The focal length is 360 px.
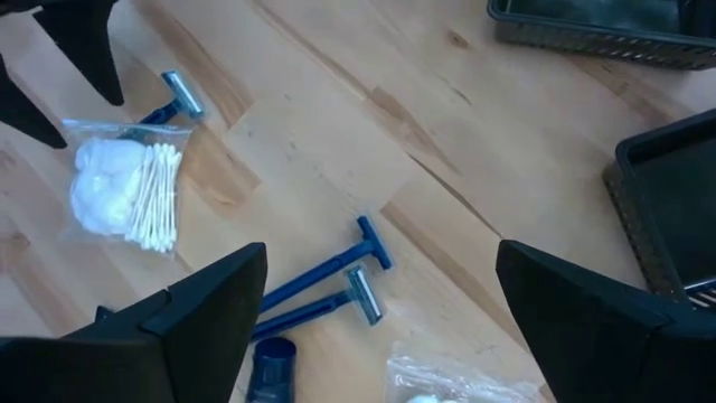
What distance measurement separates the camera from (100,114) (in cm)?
30.3

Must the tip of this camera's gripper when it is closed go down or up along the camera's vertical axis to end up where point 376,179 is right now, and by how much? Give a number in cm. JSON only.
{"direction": "up", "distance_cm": 3.3}

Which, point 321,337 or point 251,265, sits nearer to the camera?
point 251,265

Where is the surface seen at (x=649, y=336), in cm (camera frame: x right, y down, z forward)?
(5.1, 2.4, 6.2)

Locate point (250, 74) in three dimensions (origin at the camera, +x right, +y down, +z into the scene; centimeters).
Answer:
(-8.4, -9.8, 28.5)

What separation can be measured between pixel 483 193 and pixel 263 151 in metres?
0.16

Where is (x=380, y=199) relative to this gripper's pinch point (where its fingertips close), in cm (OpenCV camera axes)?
(0.7, -1.9, 15.1)

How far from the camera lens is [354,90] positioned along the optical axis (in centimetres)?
27.0

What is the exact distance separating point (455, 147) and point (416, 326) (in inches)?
5.00

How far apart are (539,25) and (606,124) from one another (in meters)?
0.09

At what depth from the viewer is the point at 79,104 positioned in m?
0.31

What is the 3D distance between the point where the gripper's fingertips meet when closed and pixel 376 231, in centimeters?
14.9

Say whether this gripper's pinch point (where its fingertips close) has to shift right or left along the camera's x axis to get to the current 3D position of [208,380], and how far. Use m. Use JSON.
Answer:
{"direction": "left", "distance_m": 0.040}

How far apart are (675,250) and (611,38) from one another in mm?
137

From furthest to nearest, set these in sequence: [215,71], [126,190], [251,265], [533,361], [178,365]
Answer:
[215,71] > [126,190] > [533,361] > [251,265] > [178,365]

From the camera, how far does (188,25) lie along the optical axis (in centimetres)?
29.7

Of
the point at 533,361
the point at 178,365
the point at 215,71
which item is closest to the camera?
the point at 178,365

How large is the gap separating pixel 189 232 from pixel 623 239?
1.007ft

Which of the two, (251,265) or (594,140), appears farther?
(594,140)

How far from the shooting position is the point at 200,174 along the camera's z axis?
0.933 ft

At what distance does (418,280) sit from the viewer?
252mm

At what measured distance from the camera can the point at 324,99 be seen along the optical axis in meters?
0.27

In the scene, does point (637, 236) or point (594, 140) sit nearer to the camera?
point (637, 236)

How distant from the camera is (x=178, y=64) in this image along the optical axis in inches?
11.63

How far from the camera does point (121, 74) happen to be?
30.3cm

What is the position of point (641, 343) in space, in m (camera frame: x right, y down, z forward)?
(0.051, 0.026, 0.064)
